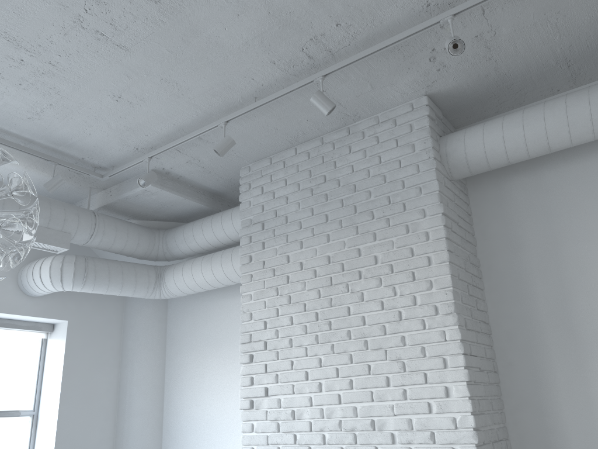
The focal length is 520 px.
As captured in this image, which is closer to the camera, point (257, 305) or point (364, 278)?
point (364, 278)

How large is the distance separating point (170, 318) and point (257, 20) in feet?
11.2

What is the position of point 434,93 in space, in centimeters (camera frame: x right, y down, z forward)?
(90, -86, 343)

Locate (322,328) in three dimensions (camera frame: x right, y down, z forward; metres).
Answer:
(0.15, 0.69, 3.45)

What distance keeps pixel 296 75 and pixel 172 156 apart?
141 cm

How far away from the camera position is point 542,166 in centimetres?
344

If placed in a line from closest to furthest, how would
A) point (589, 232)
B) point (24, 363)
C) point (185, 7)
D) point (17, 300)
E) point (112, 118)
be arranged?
point (185, 7)
point (589, 232)
point (112, 118)
point (17, 300)
point (24, 363)

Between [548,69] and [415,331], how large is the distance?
1826mm

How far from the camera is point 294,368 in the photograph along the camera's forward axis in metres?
3.50

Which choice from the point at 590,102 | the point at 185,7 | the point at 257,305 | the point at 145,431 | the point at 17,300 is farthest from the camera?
the point at 145,431

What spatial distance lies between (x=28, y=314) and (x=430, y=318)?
11.3 feet

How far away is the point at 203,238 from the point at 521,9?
3.01 metres

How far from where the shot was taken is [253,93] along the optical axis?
3340mm

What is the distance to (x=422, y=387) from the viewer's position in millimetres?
2946

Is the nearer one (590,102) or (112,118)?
(590,102)

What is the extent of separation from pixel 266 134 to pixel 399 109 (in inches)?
38.5

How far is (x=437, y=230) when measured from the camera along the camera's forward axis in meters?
3.13

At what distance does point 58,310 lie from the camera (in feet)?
15.4

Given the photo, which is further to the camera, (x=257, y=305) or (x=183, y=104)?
(x=257, y=305)

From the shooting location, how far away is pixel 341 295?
344 cm

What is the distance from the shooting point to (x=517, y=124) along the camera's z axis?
3114 mm

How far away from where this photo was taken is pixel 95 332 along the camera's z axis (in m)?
4.95

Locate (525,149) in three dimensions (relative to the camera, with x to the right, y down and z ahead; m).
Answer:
(1.37, -0.45, 3.13)
